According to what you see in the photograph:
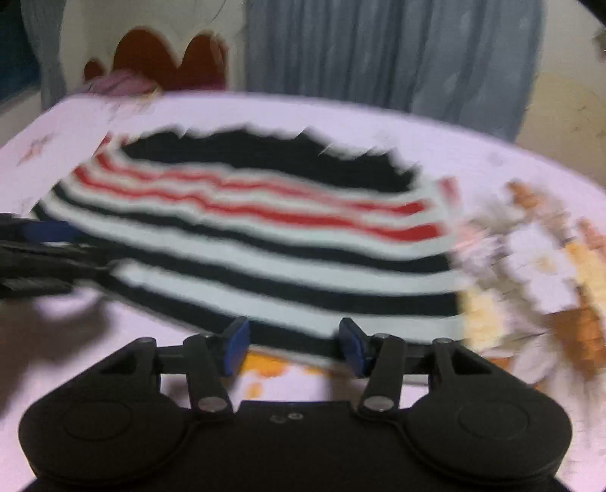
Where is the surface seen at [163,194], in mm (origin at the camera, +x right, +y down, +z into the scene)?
(-135, -62, 250)

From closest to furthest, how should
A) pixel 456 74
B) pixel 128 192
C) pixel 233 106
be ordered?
pixel 128 192 < pixel 233 106 < pixel 456 74

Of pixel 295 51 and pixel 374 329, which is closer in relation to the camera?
pixel 374 329

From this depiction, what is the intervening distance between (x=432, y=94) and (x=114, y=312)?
148.7 centimetres

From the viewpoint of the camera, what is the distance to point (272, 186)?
0.857 feet

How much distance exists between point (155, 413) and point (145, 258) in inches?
6.71

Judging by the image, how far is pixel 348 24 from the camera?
3.398 feet

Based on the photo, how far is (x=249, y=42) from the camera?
46.74 inches

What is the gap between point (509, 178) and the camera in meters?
0.34

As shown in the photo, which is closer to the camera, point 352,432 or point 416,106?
point 352,432

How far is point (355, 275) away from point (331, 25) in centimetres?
147.1

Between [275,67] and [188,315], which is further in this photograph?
[275,67]

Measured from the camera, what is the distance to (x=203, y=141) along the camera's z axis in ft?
1.08

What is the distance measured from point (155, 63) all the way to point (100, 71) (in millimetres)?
582

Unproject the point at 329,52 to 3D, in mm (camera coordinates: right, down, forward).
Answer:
(153, -1057, 1167)

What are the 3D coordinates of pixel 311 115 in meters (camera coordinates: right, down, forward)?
(0.019, -0.230, 0.416)

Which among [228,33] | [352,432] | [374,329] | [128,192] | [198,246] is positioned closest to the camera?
[352,432]

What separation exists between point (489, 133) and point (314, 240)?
4.824 feet

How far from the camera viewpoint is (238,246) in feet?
0.67

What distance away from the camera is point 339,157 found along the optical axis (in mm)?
311

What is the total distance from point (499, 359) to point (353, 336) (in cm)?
13.6

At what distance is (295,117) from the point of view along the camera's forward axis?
1.318ft

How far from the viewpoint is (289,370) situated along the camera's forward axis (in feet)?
0.51
